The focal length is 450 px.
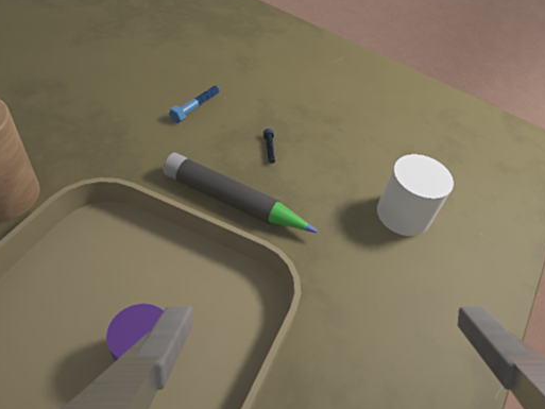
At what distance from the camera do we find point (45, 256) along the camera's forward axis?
0.291 meters

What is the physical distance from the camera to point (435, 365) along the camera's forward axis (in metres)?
0.272

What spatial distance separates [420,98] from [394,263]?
221 mm

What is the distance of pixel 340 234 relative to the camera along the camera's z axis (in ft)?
1.092

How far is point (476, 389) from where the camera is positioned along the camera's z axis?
265 millimetres

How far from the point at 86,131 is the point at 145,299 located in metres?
0.168

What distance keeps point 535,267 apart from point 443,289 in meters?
0.084

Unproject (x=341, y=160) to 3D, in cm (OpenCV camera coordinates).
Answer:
(6.0, -3.8, 38.6)

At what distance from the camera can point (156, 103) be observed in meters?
0.408

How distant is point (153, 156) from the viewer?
36.4cm

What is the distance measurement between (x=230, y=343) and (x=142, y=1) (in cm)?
42.6

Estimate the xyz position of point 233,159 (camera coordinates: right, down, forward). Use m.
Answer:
(-0.032, -0.037, 0.372)

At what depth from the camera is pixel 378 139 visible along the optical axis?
0.411 metres

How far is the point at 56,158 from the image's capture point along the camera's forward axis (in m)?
0.351
